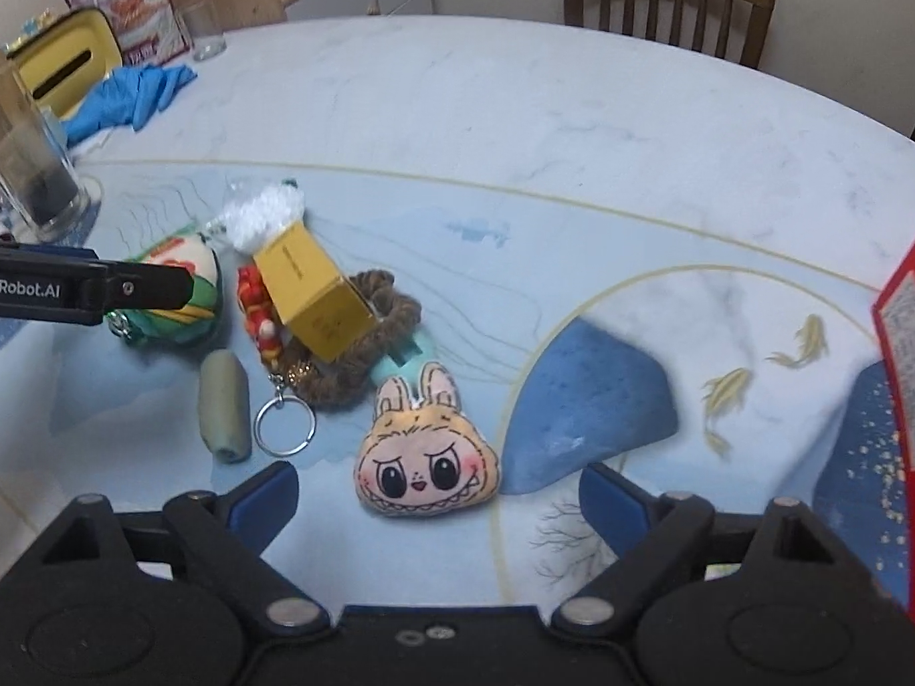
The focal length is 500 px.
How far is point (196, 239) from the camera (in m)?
0.245
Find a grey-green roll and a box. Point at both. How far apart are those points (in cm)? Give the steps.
Grey-green roll: at (224, 380), depth ≈ 20.9 cm
Box: at (317, 302), depth ≈ 19.3 cm
Difference across the image ≈ 5.8 cm
Depth difference = 20.9 - 19.3 = 1.6 cm
Distance = √(difference across the image² + depth difference²) = √(5.8² + 1.6²) = 6.0 cm
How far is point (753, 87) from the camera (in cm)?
36.4
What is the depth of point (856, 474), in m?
0.171
